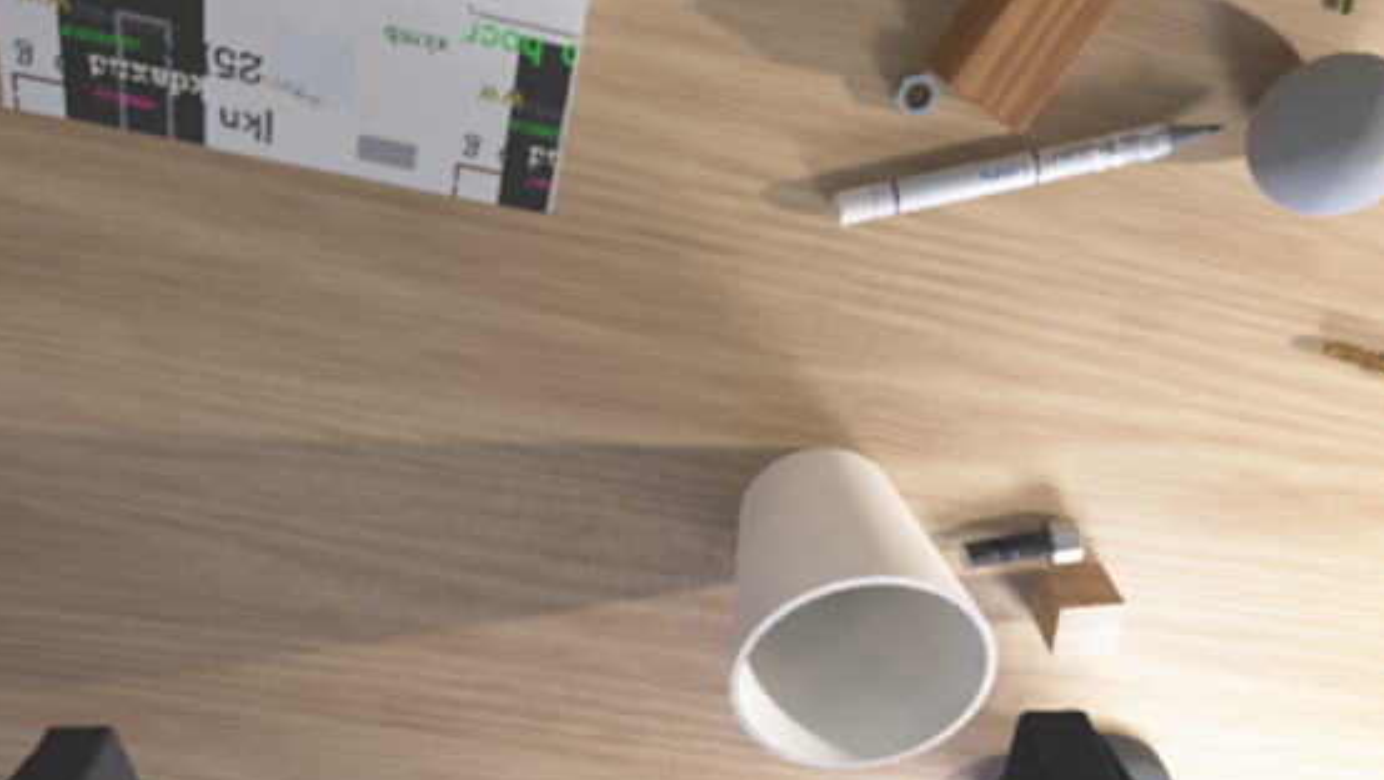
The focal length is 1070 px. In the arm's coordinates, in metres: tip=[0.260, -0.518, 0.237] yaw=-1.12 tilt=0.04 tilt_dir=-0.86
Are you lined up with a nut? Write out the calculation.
Nut: pixel (925, 101)
Going straight down, the gripper lands at: (587, 83)
Gap right in the picture ≈ 0.108 m
Gap up in the picture ≈ -0.008 m
Picture right, in the arm's axes = (cos(yaw), sin(yaw)) = (cos(-1.12), sin(-1.12)) = (0.436, -0.900)
Picture up, in the arm's axes = (-sin(yaw), cos(yaw)) = (0.900, 0.436)
Move = gap right * picture right + gap up * picture up = 0.108 * (0.436, -0.900) + (-0.008) * (0.900, 0.436) = (0.040, -0.101) m
New position = tip + move = (0.260, -0.518) + (0.040, -0.101) = (0.300, -0.619) m
Length of the move = sqrt(0.040^2 + (-0.101)^2) = 0.109 m
Lined up (within 0.02 m)? 0.109 >= 0.02, so no
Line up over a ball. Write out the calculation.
Ball: pixel (1337, 133)
Going straight down, the gripper lands at: (587, 83)
Gap right in the picture ≈ 0.221 m
Gap up in the picture ≈ -0.009 m
Picture right, in the arm's axes = (cos(yaw), sin(yaw)) = (cos(-1.12), sin(-1.12)) = (0.436, -0.900)
Picture up, in the arm's axes = (-sin(yaw), cos(yaw)) = (0.900, 0.436)
Move = gap right * picture right + gap up * picture up = 0.221 * (0.436, -0.900) + (-0.009) * (0.900, 0.436) = (0.088, -0.203) m
New position = tip + move = (0.260, -0.518) + (0.088, -0.203) = (0.348, -0.721) m
Length of the move = sqrt(0.088^2 + (-0.203)^2) = 0.221 m
Lined up already (within 0.02 m)? 0.221 >= 0.02, so no
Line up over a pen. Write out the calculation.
Pen: pixel (1015, 171)
Going straight down, the gripper lands at: (587, 83)
Gap right in the picture ≈ 0.140 m
Gap up in the picture ≈ -0.030 m
Picture right, in the arm's axes = (cos(yaw), sin(yaw)) = (cos(-1.12), sin(-1.12)) = (0.436, -0.900)
Picture up, in the arm's axes = (-sin(yaw), cos(yaw)) = (0.900, 0.436)
Move = gap right * picture right + gap up * picture up = 0.140 * (0.436, -0.900) + (-0.030) * (0.900, 0.436) = (0.034, -0.139) m
New position = tip + move = (0.260, -0.518) + (0.034, -0.139) = (0.294, -0.657) m
Length of the move = sqrt(0.034^2 + (-0.139)^2) = 0.143 m
Lined up already (within 0.02 m)? 0.143 >= 0.02, so no
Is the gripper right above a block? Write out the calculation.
Block: pixel (1045, 1)
Going straight down, the gripper lands at: (587, 83)
Gap right in the picture ≈ 0.132 m
Gap up in the picture ≈ 0.026 m
Picture right, in the arm's axes = (cos(yaw), sin(yaw)) = (cos(-1.12), sin(-1.12)) = (0.436, -0.900)
Picture up, in the arm's axes = (-sin(yaw), cos(yaw)) = (0.900, 0.436)
Move = gap right * picture right + gap up * picture up = 0.132 * (0.436, -0.900) + 0.026 * (0.900, 0.436) = (0.081, -0.107) m
New position = tip + move = (0.260, -0.518) + (0.081, -0.107) = (0.341, -0.625) m
Length of the move = sqrt(0.081^2 + (-0.107)^2) = 0.134 m
Lined up (within 0.02 m)? 0.134 >= 0.02, so no
